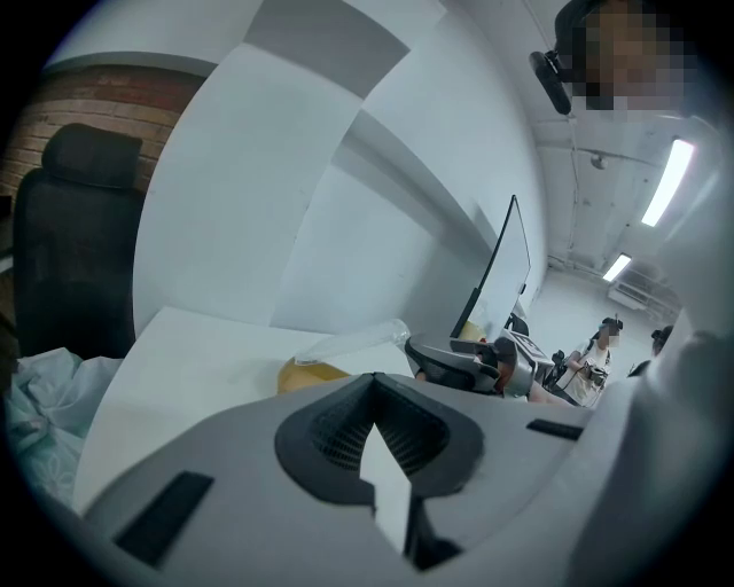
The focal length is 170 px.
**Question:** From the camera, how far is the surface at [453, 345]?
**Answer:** 18.3 centimeters

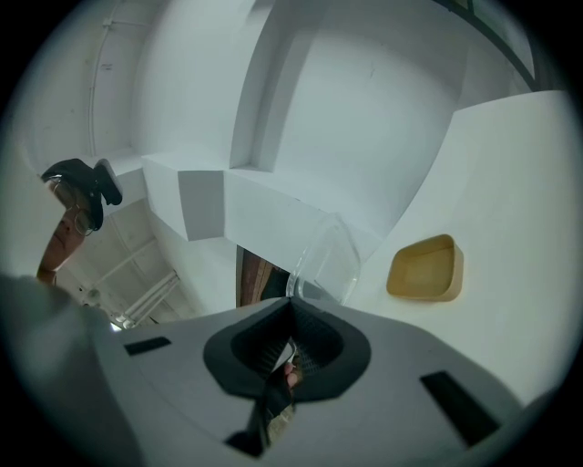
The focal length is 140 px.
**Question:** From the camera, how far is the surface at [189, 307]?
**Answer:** 266.6 centimeters

